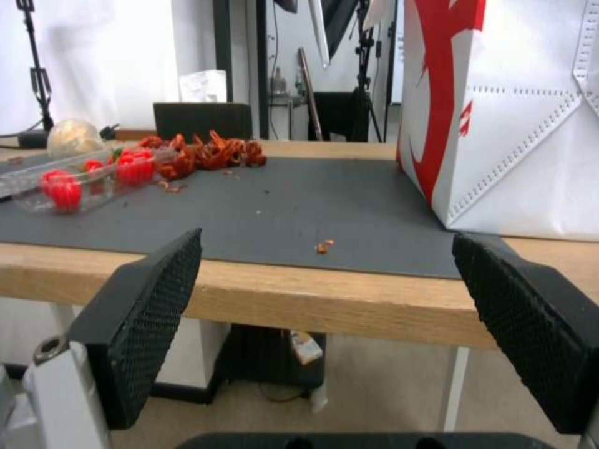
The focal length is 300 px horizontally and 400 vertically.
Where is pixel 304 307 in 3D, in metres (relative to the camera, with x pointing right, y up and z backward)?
(0.002, -0.042, -0.209)

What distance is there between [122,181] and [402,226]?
1.151 feet

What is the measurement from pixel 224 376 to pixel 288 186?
94.7 cm

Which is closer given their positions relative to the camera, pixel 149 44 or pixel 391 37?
pixel 149 44

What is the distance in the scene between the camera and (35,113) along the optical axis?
936 mm

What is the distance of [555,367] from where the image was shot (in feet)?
0.245

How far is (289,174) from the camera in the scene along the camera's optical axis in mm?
496

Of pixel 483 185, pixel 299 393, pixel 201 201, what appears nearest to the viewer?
pixel 483 185

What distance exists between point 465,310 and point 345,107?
2.580 metres

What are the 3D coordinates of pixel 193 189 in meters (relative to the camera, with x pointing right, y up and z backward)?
(-0.150, 0.037, -0.418)

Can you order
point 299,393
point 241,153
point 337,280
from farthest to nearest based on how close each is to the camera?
point 299,393 > point 241,153 > point 337,280

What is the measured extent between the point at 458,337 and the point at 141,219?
31.0cm

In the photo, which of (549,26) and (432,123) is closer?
(549,26)

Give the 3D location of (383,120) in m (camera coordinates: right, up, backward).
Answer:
(0.688, 0.662, -2.553)

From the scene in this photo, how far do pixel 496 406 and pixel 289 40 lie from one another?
2486 millimetres

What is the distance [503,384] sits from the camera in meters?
1.185

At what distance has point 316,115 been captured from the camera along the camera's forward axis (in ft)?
8.609

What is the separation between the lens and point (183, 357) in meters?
1.124

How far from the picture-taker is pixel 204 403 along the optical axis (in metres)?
1.145

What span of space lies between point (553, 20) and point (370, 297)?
228mm

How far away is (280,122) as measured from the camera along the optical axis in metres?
1.877

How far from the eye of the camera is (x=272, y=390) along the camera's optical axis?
120.0 cm

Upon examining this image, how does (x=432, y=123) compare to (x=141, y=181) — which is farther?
(x=141, y=181)
